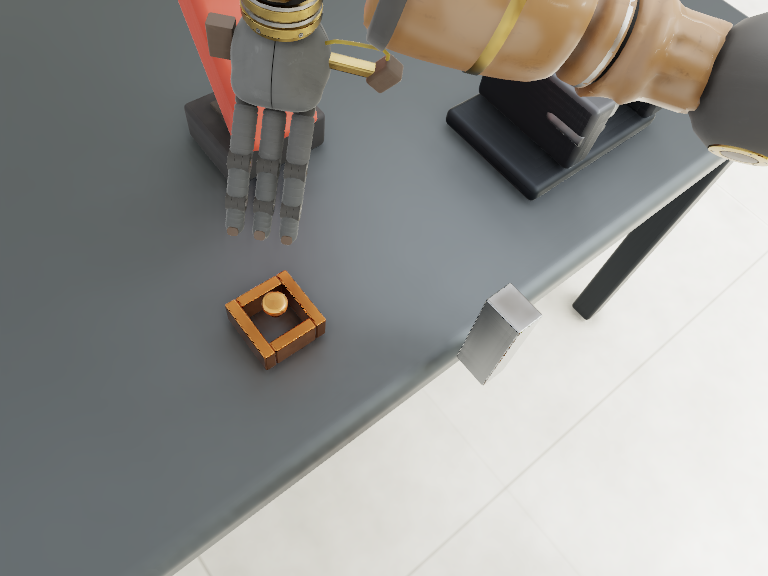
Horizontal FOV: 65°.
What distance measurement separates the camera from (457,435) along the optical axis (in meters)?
1.388

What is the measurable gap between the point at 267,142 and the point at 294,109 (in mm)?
36

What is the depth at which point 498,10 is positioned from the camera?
355 mm

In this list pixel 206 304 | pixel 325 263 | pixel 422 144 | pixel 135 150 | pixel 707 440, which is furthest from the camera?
pixel 707 440

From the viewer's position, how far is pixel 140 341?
1.886ft

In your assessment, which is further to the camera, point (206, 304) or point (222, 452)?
point (206, 304)

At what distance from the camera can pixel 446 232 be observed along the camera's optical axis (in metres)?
0.680

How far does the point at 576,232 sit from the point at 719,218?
1378mm

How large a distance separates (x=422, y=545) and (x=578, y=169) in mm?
880

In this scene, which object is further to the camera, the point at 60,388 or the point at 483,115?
the point at 483,115

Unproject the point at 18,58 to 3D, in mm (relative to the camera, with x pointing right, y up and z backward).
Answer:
(-453, 284, -742)

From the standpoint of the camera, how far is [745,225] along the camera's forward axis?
1816 millimetres

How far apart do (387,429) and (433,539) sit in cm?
25.3

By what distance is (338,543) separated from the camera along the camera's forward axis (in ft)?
4.084

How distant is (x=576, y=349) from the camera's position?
1.537 m

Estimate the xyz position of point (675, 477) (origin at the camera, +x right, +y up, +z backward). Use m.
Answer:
(0.679, -0.442, -1.396)

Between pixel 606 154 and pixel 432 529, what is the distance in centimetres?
87.4

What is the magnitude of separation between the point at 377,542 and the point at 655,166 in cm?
91.7

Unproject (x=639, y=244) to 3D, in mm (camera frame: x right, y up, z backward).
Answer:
(554, 94, -1298)

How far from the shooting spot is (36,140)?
0.682 m

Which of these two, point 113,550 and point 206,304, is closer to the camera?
point 113,550

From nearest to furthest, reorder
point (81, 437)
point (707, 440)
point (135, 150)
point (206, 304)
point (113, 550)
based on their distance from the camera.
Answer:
1. point (113, 550)
2. point (81, 437)
3. point (206, 304)
4. point (135, 150)
5. point (707, 440)

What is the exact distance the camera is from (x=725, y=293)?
1.679 metres
